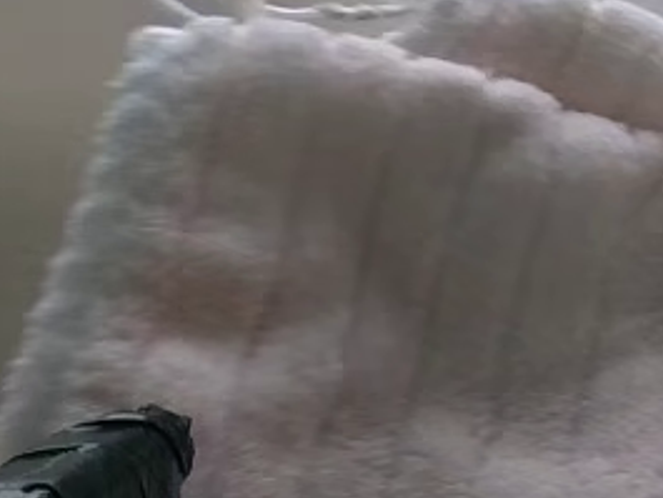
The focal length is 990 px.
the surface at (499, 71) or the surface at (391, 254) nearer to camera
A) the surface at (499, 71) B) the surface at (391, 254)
B) the surface at (391, 254)
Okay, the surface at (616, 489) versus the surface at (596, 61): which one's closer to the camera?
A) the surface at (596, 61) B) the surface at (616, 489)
B) the surface at (616, 489)
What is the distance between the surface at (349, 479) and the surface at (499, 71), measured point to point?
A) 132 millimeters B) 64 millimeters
B) 64 millimeters
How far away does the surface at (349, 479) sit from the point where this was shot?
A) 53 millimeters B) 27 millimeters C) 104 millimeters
C) 104 millimeters
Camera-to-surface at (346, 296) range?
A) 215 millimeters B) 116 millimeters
B) 116 millimeters
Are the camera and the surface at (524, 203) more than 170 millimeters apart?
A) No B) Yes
A) No
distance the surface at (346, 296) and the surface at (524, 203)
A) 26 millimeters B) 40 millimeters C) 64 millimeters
A) 26 millimeters
